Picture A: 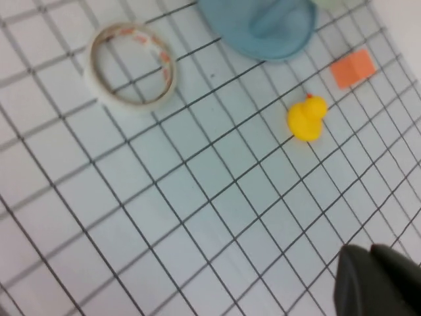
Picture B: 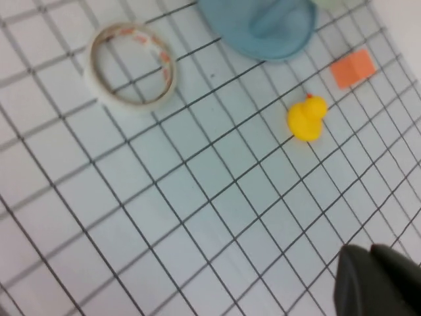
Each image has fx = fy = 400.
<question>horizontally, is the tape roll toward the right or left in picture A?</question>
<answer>left</answer>
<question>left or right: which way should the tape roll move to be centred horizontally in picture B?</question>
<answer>right</answer>
